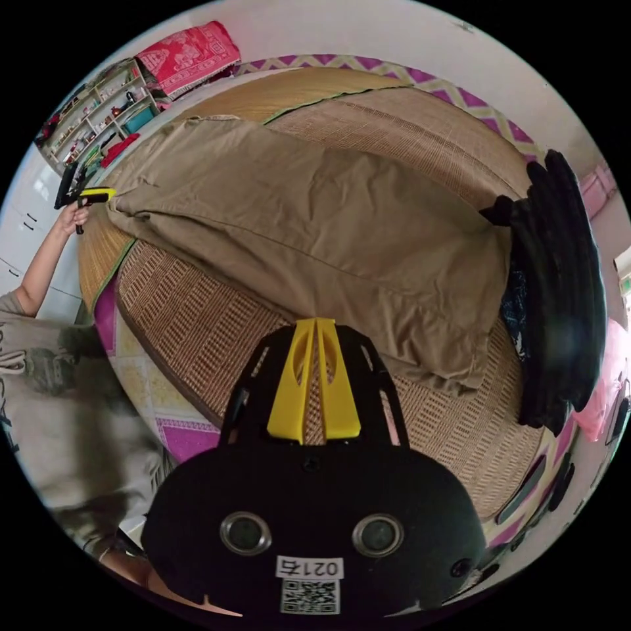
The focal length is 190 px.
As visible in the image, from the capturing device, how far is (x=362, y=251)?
0.948ft

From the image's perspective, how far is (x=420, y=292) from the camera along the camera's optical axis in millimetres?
276

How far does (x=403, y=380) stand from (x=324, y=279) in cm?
19.7

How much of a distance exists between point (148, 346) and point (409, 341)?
1.530 ft

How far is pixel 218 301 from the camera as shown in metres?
0.289

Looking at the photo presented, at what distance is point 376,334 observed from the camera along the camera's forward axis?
0.270 meters

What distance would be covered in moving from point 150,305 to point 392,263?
0.462m

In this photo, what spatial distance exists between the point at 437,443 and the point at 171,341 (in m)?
0.498

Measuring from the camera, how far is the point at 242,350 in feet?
0.900

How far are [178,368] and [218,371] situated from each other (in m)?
0.084

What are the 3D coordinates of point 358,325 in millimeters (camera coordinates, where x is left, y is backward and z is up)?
(-59, -273, -3)

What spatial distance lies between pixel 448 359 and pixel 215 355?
372 mm

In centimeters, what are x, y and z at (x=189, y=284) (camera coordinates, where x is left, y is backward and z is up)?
(23.6, -29.5, 7.2)

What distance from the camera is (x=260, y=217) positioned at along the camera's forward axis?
301mm

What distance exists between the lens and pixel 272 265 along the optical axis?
11.35 inches

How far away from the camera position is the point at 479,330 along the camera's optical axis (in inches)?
10.27

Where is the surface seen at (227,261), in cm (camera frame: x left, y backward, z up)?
(15.5, -28.9, 10.6)

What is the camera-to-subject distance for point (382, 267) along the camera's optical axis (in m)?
0.284
